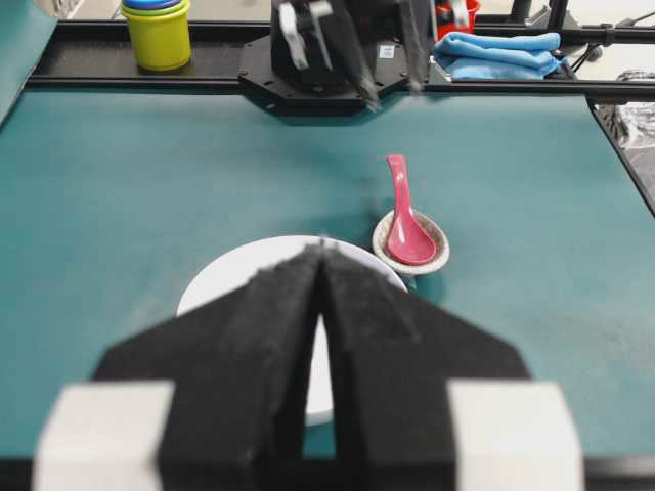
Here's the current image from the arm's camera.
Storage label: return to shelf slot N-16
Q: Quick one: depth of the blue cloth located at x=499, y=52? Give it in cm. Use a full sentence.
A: The blue cloth located at x=499, y=52 has a depth from the camera of 87.8 cm.
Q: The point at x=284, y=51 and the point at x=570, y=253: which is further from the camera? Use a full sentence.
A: Out of the point at x=284, y=51 and the point at x=570, y=253, the one further from the camera is the point at x=284, y=51.
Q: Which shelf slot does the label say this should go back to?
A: It should go back to slot N-16.
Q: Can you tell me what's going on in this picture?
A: A dark gripper with pale tips reaches over a green work surface holding a white plate and a small bowl with a pink spoon, with a robot base and other items at the far edge.
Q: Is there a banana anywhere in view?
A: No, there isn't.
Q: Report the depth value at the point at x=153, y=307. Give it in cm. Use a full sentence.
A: From the lens, the point at x=153, y=307 is about 53.0 cm away.
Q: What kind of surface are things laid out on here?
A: A green tabletop
